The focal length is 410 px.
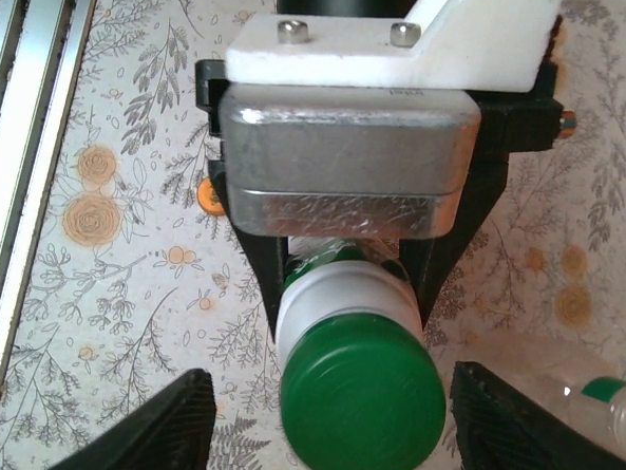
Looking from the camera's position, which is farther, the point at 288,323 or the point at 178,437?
the point at 288,323

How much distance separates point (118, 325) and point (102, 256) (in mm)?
52

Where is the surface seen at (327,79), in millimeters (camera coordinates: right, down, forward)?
(2, -25, 67)

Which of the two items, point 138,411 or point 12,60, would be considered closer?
point 138,411

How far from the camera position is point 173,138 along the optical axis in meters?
0.319

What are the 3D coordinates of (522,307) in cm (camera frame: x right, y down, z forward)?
(18.2, 6.3, 35.0)

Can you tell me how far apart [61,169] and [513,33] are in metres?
0.324

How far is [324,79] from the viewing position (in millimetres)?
67

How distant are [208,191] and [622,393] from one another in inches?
11.21

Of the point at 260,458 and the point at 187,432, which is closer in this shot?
the point at 187,432

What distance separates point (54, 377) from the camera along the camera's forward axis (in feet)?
0.950

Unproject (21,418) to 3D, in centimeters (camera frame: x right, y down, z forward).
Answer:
(-20.1, 12.7, 28.4)

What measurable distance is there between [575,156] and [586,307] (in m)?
0.139

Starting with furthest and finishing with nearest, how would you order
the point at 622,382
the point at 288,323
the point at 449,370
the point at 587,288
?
1. the point at 587,288
2. the point at 449,370
3. the point at 622,382
4. the point at 288,323

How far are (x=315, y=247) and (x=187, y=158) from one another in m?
0.202

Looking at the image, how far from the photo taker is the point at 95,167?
30.8cm

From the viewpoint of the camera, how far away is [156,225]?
31.1 cm

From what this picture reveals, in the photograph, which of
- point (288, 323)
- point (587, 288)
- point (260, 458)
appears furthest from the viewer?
point (587, 288)

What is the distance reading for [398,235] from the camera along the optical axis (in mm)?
72

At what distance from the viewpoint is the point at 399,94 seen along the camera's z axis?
6.5cm

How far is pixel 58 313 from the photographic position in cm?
29.4

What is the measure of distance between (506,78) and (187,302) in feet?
0.930

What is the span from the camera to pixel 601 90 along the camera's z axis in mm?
384
